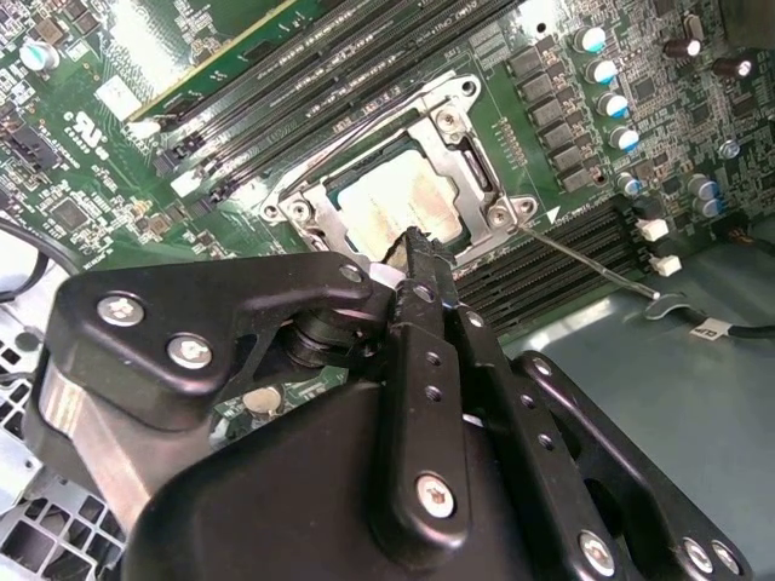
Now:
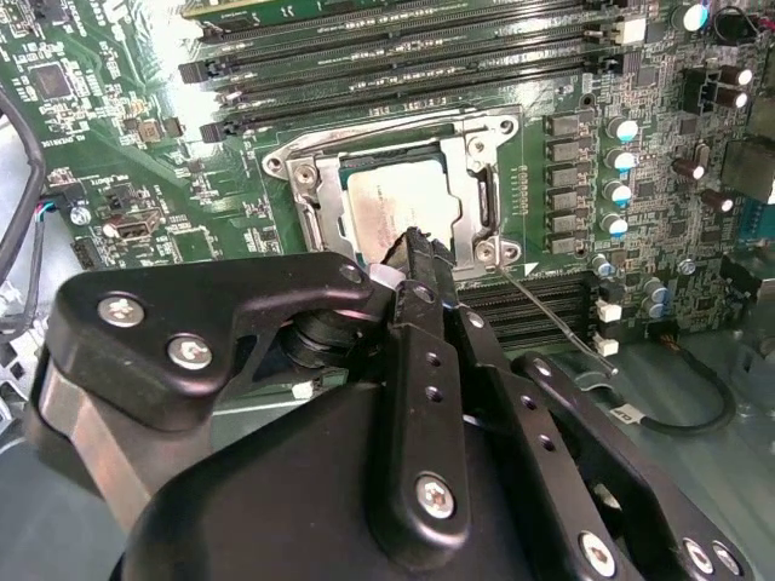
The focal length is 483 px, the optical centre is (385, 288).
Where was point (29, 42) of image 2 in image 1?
[43, 190]
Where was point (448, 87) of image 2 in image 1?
[395, 76]
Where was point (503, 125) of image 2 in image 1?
[464, 88]
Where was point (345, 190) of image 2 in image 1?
[340, 210]
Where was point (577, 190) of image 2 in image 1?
[568, 120]
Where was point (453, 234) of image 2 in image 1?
[458, 211]
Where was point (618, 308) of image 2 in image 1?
[662, 221]
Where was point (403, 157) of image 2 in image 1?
[381, 159]
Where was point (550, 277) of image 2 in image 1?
[579, 216]
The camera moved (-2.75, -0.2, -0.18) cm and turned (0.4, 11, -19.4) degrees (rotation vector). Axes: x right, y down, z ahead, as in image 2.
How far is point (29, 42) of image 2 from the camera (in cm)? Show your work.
Match in image 1: (43, 190)
Lens distortion: small
Without the rotation = (43, 190) rotated by (-0.4, -11, 19.4) degrees = (-52, 34)
Parallax in x = -52 - 29 = -81 px
Pixels from centre = -52 - 385 = -437 px
Depth = (focal length × move right - pixels from centre × move ahead) / parallax = (483 × (-2.75) - (-437) × (-0.18)) / (-81) = (-1328.25 - 78.66) / (-81) = -1406.91 / (-81) = 17.4 cm
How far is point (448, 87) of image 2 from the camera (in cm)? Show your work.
Match in image 1: (395, 76)
Lens distortion: small
Without the rotation = (395, 76) rotated by (-0.4, -11, 19.4) degrees = (373, 80)
Parallax in x = 373 - 448 = -75 px
Pixels from centre = 373 - 385 = -12 px
Depth = (focal length × move right - pixels from centre × move ahead) / parallax = (483 × (-2.75) - (-12) × (-0.18)) / (-75) = (-1328.25 - 2.16) / (-75) = -1330.41 / (-75) = 17.7 cm
